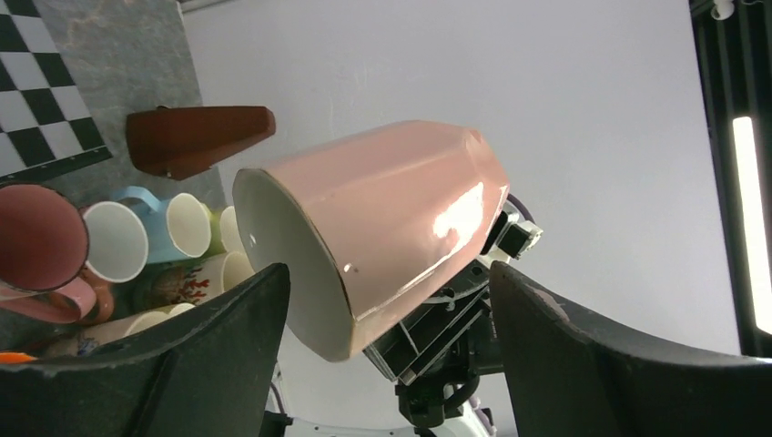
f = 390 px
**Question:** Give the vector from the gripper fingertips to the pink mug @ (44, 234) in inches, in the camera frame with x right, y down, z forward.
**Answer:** (-11.0, -0.3, 6.5)

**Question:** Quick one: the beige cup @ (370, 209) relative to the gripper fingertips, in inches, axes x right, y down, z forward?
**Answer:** (-0.2, -0.9, -0.7)

